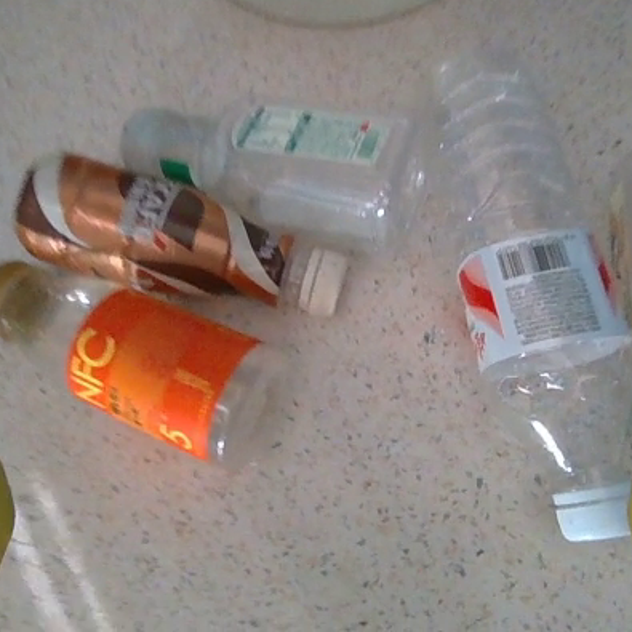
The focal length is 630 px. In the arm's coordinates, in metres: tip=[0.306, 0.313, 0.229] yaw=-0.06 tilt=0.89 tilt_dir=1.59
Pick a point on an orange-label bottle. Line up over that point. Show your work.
Orange-label bottle: at (152, 364)
Where the gripper would land: (360, 524)
Gap right in the picture ≈ -0.084 m
Gap up in the picture ≈ 0.061 m
Picture right, in the arm's axes = (cos(yaw), sin(yaw)) = (cos(-0.06), sin(-0.06)) = (0.998, -0.060)
Picture up, in the arm's axes = (-sin(yaw), cos(yaw)) = (0.060, 0.998)
Move = gap right × picture right + gap up × picture up = -0.084 × (0.998, -0.060) + 0.061 × (0.060, 0.998) = (-0.080, 0.066) m
New position = tip + move = (0.306, 0.313) + (-0.080, 0.066) = (0.226, 0.379) m
Distance to move = √((-0.080)² + 0.066²) = 0.104 m
Lined up before moving (within 0.02 m)? 0.104 ≥ 0.02, so no
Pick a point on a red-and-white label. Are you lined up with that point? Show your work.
Red-and-white label: at (536, 292)
Where the gripper would land: (360, 524)
Gap right in the picture ≈ 0.077 m
Gap up in the picture ≈ 0.086 m
Picture right, in the arm's axes = (cos(yaw), sin(yaw)) = (cos(-0.06), sin(-0.06)) = (0.998, -0.060)
Picture up, in the arm's axes = (-sin(yaw), cos(yaw)) = (0.060, 0.998)
Move = gap right × picture right + gap up × picture up = 0.077 × (0.998, -0.060) + 0.086 × (0.060, 0.998) = (0.082, 0.081) m
New position = tip + move = (0.306, 0.313) + (0.082, 0.081) = (0.388, 0.394) m
Distance to move = √(0.082² + 0.081²) = 0.115 m
Lined up (within 0.02 m)? 0.115 ≥ 0.02, so no
